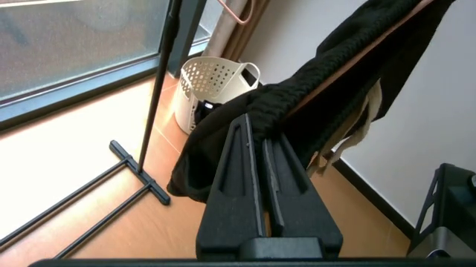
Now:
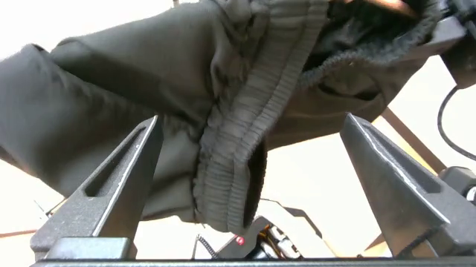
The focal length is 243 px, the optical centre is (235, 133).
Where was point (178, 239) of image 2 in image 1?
out of view
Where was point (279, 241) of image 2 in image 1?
out of view
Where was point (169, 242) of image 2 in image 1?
out of view
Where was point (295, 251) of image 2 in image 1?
out of view
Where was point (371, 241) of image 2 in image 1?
out of view
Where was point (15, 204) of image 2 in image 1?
out of view
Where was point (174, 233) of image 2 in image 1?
out of view
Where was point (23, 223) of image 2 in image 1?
out of view
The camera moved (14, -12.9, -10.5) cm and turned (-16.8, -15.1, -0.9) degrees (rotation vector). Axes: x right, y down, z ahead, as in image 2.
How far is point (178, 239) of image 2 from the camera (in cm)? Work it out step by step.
In image 1: out of view, so can't triangulate
Depth by eye ≈ 116.9 cm
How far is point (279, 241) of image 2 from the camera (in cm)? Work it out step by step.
In image 1: out of view, so can't triangulate
Depth by eye ≈ 107.9 cm
